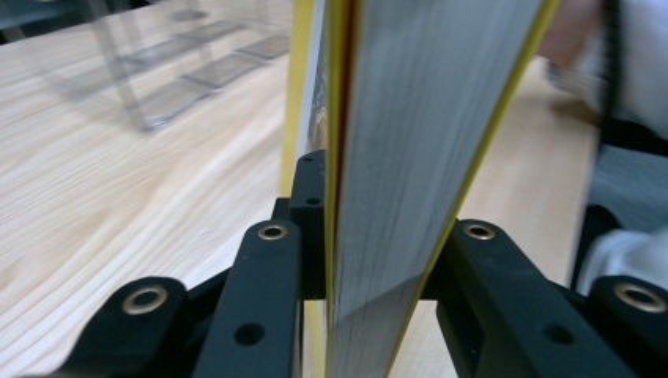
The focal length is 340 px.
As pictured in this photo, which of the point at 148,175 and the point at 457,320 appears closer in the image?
the point at 457,320

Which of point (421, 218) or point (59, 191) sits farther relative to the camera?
point (59, 191)

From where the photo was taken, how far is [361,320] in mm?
80

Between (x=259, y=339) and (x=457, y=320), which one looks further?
(x=457, y=320)

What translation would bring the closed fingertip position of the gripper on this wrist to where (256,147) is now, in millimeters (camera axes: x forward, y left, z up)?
(158, 71, 35)

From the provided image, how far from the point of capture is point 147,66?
362 mm

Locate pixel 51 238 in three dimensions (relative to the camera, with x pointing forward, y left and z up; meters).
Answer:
(0.202, 0.168, -0.029)

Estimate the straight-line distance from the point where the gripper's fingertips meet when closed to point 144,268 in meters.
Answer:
0.145

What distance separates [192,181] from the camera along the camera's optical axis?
23.9cm

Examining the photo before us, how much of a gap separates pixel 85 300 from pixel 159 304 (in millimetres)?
156

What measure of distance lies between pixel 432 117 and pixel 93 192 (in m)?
0.251

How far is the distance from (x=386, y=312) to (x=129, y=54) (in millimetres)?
422

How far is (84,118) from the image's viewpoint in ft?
0.958

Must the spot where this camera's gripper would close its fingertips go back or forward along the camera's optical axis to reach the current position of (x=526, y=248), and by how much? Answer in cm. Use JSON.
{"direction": "forward", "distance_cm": 9.3}

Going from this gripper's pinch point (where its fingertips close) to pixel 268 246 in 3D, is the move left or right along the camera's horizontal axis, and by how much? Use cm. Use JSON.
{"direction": "left", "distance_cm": 2.4}

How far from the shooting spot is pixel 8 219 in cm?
21.1

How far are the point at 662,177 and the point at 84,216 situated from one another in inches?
68.22

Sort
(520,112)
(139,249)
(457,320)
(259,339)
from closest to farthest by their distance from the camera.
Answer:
1. (259,339)
2. (457,320)
3. (139,249)
4. (520,112)

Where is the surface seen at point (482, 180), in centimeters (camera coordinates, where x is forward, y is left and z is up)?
(24.7, -10.7, 0.7)

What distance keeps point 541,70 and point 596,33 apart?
0.372 ft

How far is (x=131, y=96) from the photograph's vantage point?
31.8cm

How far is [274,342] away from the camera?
0.162ft

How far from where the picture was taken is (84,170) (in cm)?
24.5

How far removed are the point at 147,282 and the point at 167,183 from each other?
19.2 cm

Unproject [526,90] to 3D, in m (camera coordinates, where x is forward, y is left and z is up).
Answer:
(0.348, -0.197, 0.101)

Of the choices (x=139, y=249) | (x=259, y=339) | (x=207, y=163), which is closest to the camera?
(x=259, y=339)

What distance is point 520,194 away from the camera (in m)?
0.237
